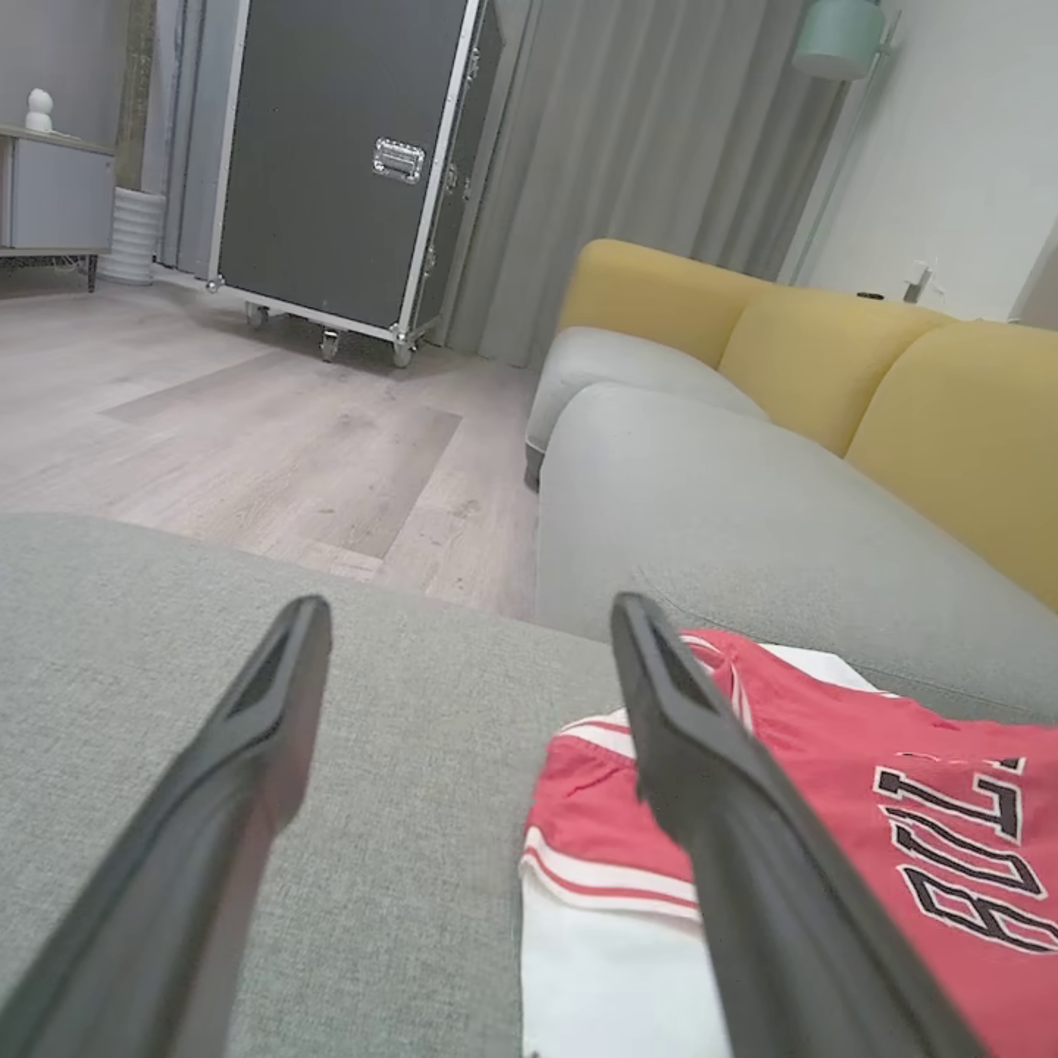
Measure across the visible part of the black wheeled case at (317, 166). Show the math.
Actual span ≈ 71.9 cm
Edges: (224, 153), (442, 185)
Span in the image = √((442 - 224)² + (185 - 153)²) = 220 px
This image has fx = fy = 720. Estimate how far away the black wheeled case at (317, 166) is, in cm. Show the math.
Distance from the camera = focal length · actual span / span in the image = 720 · 71.9 / 220 = 235.3 cm
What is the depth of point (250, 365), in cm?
223.4
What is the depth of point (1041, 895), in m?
0.27
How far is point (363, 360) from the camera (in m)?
2.70
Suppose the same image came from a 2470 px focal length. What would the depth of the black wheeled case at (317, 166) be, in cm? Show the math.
Distance from the camera = focal length · actual span / span in the image = 2470 · 71.9 / 220 = 807.2 cm
